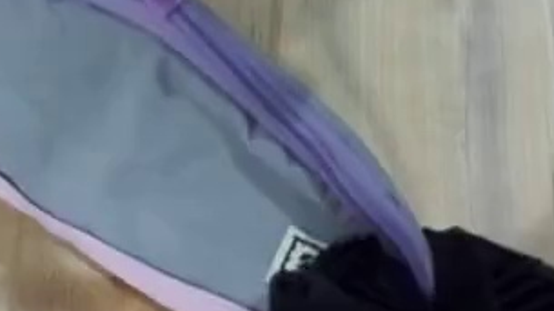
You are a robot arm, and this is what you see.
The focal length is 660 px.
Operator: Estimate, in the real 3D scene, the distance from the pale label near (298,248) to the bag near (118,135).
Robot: Just about 6.8 cm.
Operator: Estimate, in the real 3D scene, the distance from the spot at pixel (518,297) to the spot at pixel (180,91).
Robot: Just about 10.8 cm.
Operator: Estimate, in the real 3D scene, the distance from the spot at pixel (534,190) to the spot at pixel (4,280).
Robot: Just about 23.5 cm.
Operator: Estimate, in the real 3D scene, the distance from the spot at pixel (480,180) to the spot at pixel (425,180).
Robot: Just about 2.7 cm.
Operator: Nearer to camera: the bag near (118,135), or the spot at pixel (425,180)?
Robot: The bag near (118,135) is in front.
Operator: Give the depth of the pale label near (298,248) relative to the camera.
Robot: Close to 21.6 cm.
